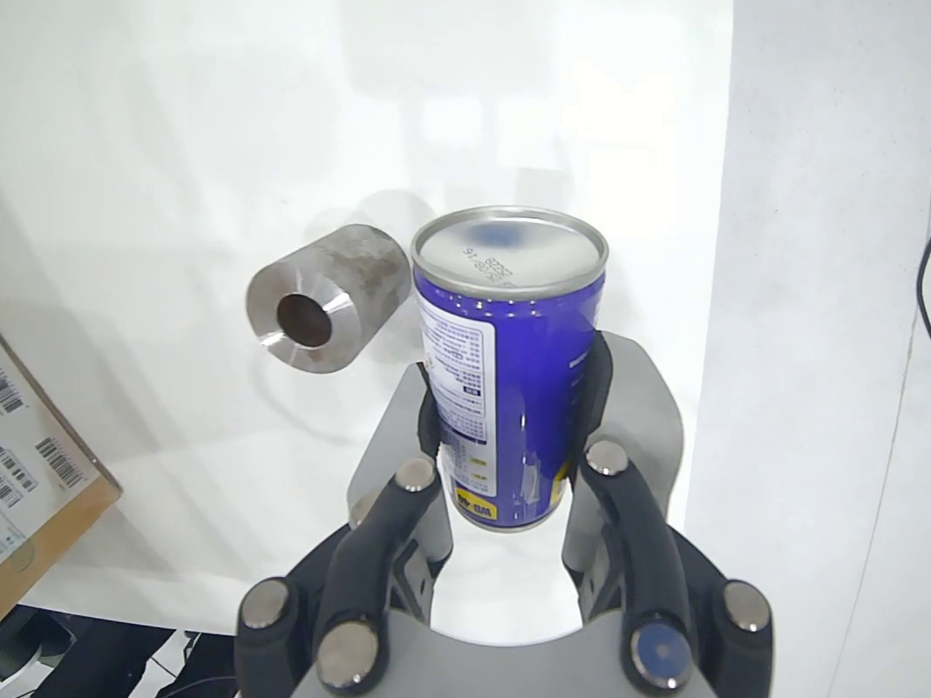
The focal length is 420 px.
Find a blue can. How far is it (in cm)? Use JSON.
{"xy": [507, 282], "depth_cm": 8.5}
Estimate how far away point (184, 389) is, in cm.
21.6
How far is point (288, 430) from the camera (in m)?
0.224
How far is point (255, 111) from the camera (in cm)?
14.5
